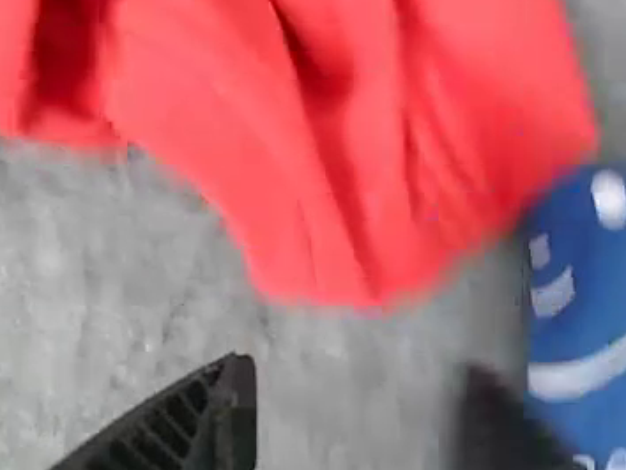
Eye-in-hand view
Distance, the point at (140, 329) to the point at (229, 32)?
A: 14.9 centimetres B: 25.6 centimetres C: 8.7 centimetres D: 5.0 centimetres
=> C
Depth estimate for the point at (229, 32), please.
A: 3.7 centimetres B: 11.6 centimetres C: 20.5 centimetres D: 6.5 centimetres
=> C
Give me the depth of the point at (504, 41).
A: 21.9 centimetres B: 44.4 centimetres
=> A
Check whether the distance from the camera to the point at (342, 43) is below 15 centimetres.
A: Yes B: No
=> B
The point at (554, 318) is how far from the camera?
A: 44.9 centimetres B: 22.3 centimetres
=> B
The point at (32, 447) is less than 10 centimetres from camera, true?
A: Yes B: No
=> B
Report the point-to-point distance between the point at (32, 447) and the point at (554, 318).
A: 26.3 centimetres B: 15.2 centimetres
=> B
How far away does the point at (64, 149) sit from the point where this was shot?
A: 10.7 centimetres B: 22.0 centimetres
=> B
